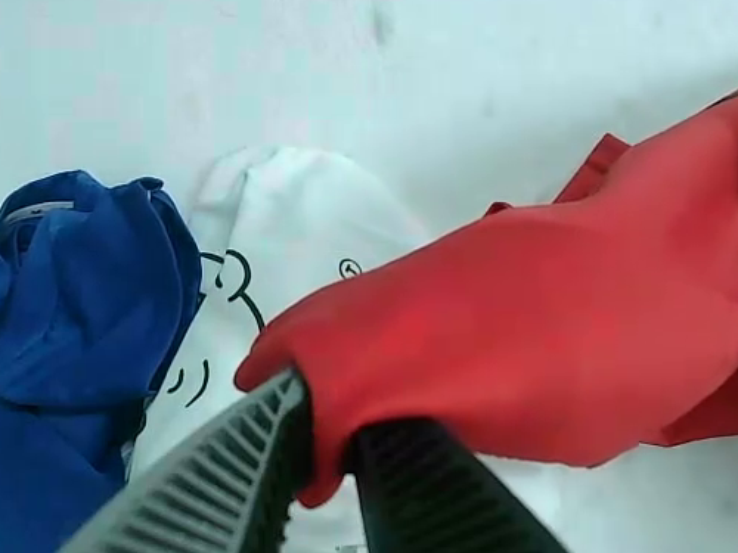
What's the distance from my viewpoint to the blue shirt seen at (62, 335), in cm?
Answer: I'd estimate 32.5cm.
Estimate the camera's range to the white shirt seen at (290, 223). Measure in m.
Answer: 0.302m.
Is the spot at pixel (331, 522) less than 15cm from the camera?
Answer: nope
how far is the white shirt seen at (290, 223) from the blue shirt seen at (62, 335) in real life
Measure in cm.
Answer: It's about 12.8cm.
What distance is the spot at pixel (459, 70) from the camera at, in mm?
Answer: I'd estimate 336mm.
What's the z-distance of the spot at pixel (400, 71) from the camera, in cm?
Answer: Estimated at 34.5cm.
